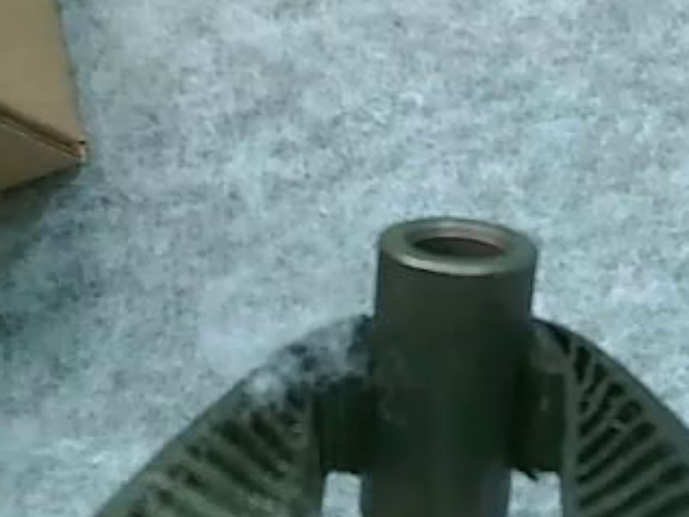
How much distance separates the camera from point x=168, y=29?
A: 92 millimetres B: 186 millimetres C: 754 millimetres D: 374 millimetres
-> B
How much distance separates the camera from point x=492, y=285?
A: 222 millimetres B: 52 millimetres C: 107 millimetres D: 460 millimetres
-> C
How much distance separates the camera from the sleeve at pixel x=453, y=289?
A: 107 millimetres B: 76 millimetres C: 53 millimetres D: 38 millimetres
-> A
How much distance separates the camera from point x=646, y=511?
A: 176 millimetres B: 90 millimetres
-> B
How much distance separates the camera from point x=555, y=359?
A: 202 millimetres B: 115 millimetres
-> B
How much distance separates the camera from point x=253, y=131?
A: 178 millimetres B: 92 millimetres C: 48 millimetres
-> A
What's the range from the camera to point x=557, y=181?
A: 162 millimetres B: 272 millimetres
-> A
